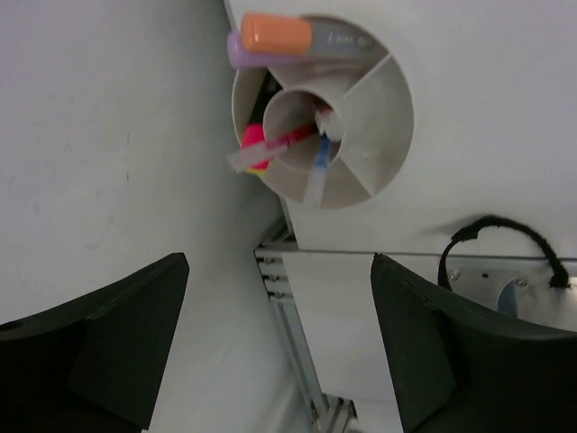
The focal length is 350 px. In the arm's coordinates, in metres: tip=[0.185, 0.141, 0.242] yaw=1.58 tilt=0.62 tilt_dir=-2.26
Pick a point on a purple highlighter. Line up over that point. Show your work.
Purple highlighter: pixel (243, 59)
Going straight down, the gripper lands at: (391, 142)
Error right in the image ≈ -0.090 m
Error up in the image ≈ 0.069 m
Image right, in the arm's axes = (cos(yaw), sin(yaw)) = (cos(1.58), sin(1.58)) = (-0.009, 1.000)
Image up, in the arm's axes = (-sin(yaw), cos(yaw)) = (-1.000, -0.009)
Move = error right × image right + error up × image up = -0.090 × (-0.009, 1.000) + 0.069 × (-1.000, -0.009) = (-0.068, -0.091) m
Goal = tip + move = (0.185, 0.141) + (-0.068, -0.091) = (0.117, 0.050) m
Distance to move = √((-0.068)² + (-0.091)²) = 0.114 m
Lined up before moving (within 0.02 m)? 0.114 ≥ 0.02, so no
